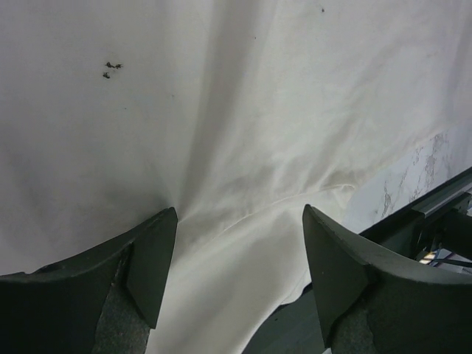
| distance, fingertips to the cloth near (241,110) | 56 mm |
